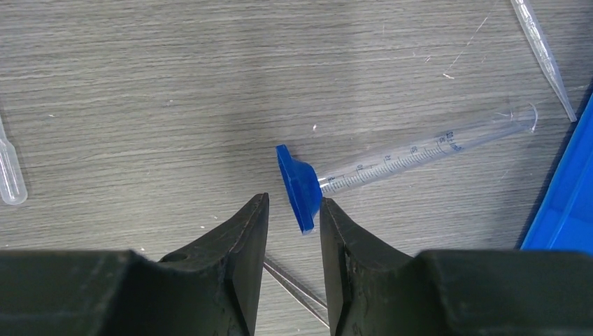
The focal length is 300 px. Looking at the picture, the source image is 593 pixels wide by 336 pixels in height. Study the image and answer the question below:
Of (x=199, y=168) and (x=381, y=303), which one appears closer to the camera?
(x=381, y=303)

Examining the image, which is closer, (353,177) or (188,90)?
(188,90)

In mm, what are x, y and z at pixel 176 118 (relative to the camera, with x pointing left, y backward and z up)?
(78, -193, 32)

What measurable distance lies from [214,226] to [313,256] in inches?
2.94

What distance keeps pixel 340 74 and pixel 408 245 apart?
0.442 feet

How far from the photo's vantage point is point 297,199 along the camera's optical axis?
0.173m

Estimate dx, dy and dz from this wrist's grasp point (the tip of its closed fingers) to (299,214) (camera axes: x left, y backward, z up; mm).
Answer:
(-4, -25, -9)

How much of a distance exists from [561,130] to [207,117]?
0.251m

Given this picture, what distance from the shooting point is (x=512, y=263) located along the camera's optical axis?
0.033 metres

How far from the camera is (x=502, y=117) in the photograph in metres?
0.210

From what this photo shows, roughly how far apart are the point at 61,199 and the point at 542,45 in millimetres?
333

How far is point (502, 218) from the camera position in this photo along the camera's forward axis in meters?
0.229

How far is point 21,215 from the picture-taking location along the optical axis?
19.8 centimetres

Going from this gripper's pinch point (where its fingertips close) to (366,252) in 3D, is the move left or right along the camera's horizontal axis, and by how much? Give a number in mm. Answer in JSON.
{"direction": "right", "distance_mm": 21}

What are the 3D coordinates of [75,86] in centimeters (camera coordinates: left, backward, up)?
(13.7, -18.3, 5.1)

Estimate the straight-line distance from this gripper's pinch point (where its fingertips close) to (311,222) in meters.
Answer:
0.032

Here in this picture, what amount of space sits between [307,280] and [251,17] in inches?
7.25

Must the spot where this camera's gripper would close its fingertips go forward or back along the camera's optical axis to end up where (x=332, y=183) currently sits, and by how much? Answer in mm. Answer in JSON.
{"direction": "forward", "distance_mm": 61}

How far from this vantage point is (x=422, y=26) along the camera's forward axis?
19.3 cm

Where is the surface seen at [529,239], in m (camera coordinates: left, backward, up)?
(-0.174, -0.226, -0.053)

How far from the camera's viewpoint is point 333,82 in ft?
0.643

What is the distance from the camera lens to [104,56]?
0.595ft

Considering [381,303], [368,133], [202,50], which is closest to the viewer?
[381,303]

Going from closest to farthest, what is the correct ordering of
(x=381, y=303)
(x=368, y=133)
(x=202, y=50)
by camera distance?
(x=381, y=303)
(x=202, y=50)
(x=368, y=133)

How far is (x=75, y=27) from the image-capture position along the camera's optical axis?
6.95 inches

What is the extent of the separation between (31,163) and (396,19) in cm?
25.0

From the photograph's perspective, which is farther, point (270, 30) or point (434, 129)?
point (434, 129)
